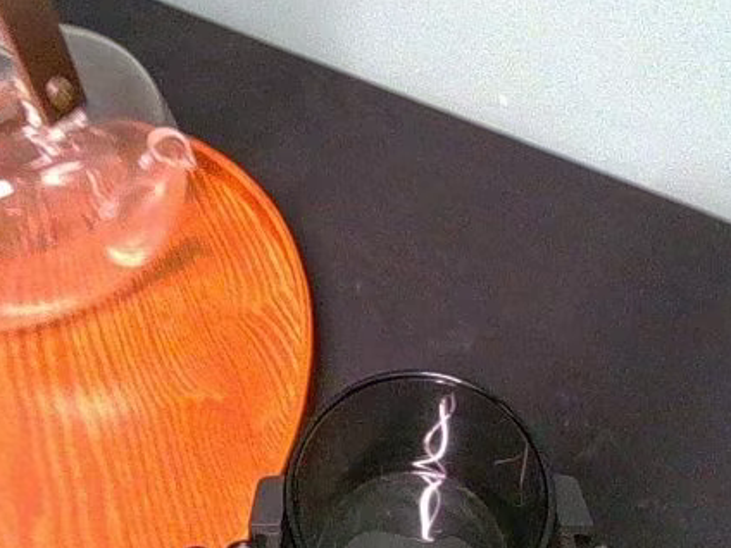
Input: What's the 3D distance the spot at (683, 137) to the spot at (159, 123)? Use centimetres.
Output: roughly 23.4 cm
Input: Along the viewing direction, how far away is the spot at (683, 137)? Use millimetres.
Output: Looks like 311 mm.
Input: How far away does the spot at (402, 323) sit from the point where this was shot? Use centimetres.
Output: 28.5 cm.
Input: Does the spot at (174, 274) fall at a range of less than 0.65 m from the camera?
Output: Yes
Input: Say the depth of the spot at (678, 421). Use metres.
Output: It's about 0.247 m away.
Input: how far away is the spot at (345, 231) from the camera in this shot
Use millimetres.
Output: About 326 mm from the camera.
